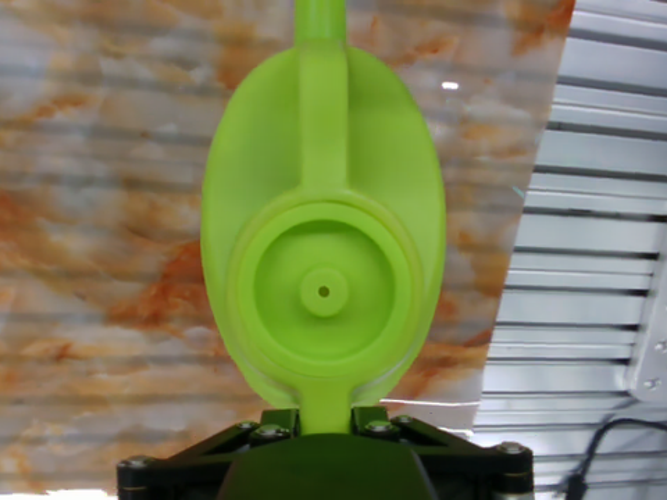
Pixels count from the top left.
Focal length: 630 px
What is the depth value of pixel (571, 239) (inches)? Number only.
24

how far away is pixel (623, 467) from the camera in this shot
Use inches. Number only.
29

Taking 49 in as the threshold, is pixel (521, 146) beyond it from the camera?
no

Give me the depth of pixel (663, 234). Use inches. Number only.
25

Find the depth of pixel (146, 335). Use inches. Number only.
22

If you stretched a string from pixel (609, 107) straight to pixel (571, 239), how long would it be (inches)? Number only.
5

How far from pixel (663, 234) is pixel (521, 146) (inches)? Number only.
7

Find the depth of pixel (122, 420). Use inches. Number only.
23

